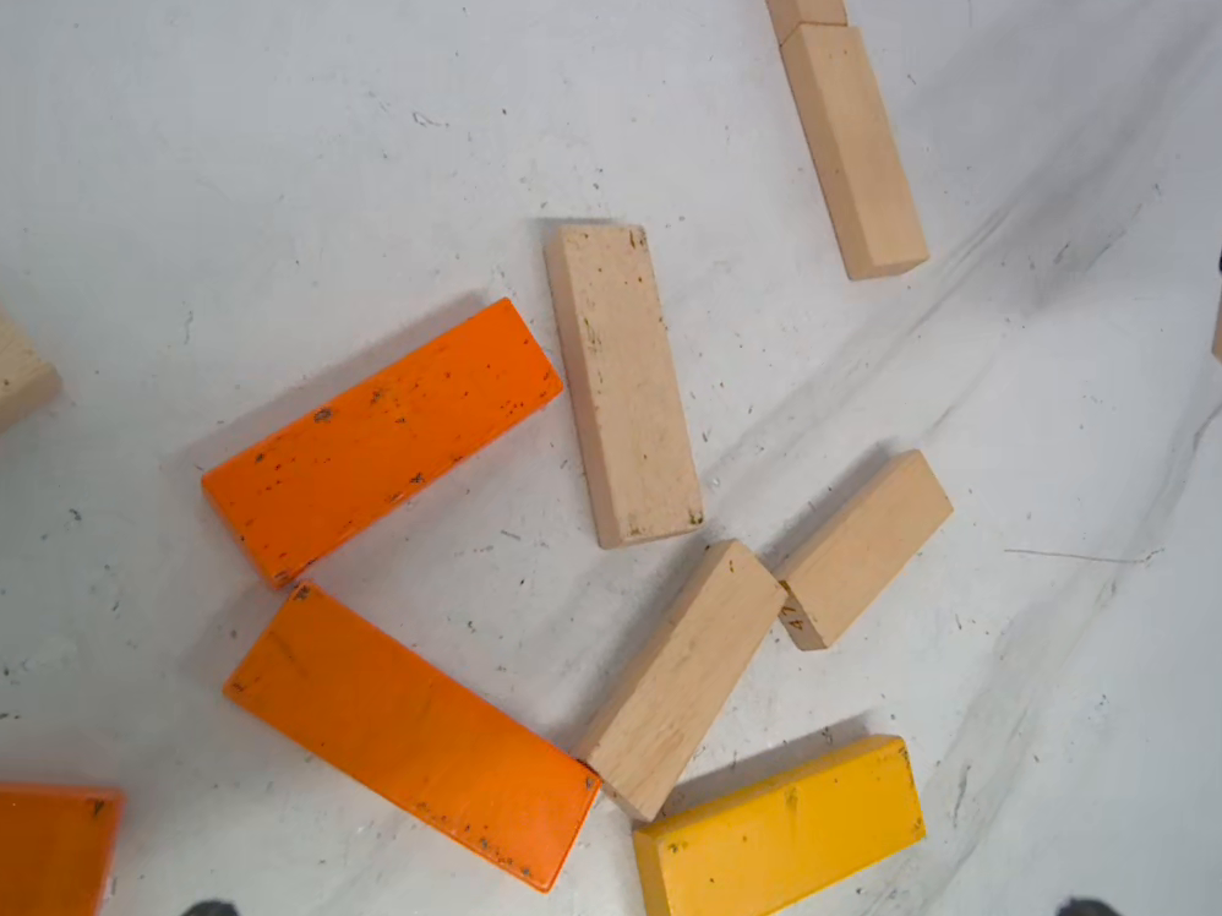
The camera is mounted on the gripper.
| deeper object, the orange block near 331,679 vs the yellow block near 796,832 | yellow block |
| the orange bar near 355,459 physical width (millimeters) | 29 |
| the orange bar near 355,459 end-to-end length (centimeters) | 8.9 |
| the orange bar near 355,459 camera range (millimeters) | 200 |
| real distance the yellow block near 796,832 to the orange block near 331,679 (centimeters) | 13.4 |
